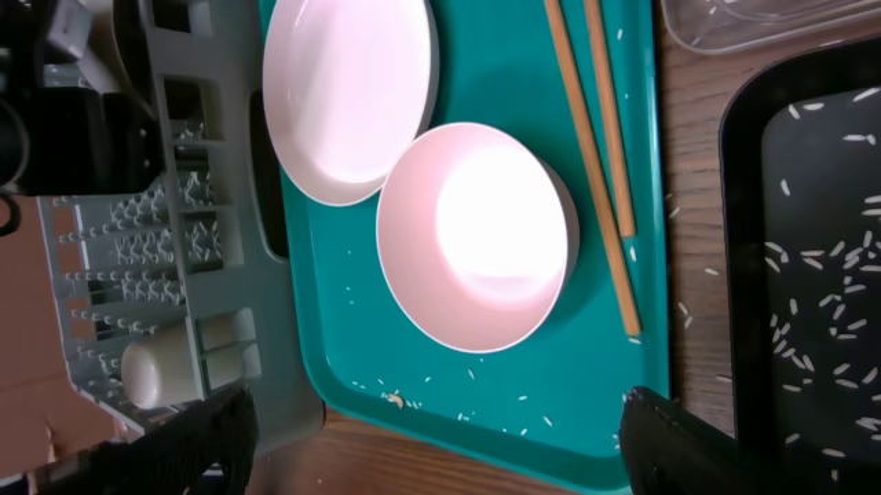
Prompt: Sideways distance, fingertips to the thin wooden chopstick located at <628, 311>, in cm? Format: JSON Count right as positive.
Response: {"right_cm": 9.5}

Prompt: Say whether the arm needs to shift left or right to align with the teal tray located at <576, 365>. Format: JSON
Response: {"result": "right"}

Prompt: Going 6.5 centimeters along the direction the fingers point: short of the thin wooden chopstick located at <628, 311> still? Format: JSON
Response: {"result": true}

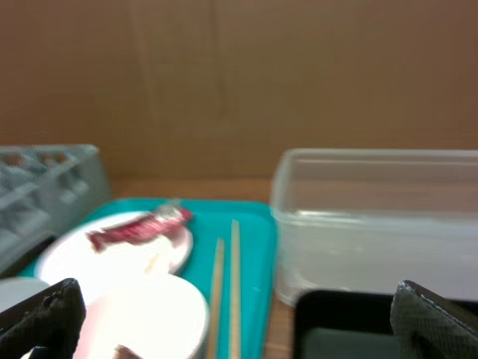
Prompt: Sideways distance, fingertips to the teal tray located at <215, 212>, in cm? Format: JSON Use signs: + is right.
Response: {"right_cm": -3.6}

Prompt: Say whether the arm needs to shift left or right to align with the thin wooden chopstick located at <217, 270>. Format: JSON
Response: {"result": "left"}

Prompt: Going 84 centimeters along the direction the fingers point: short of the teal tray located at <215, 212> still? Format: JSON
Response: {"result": false}

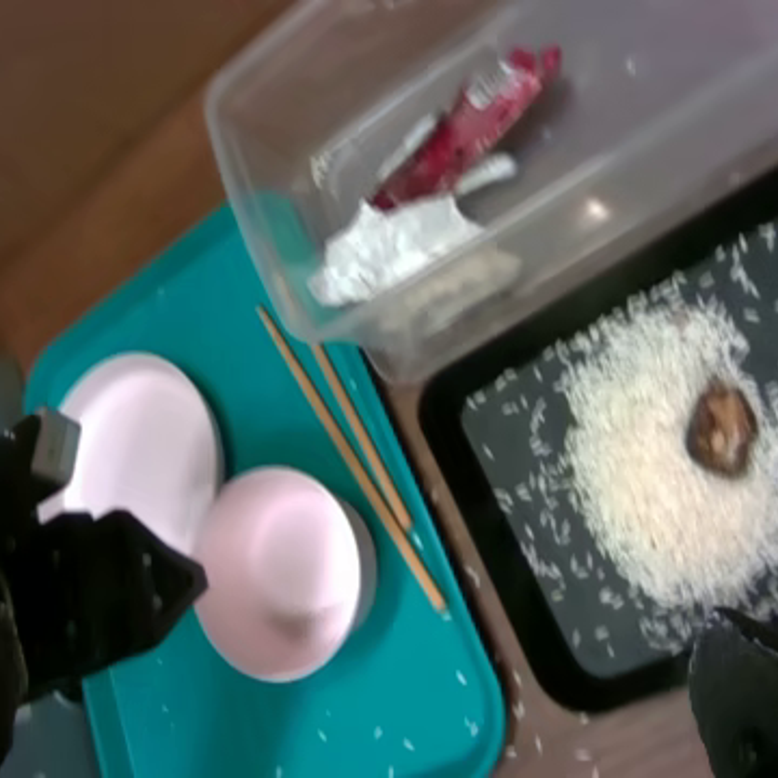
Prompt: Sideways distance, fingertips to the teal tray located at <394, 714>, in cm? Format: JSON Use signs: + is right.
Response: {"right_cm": 2.3}

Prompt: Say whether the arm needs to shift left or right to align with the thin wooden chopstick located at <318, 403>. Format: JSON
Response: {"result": "left"}

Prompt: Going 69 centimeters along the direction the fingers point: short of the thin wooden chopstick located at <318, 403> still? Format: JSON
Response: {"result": false}

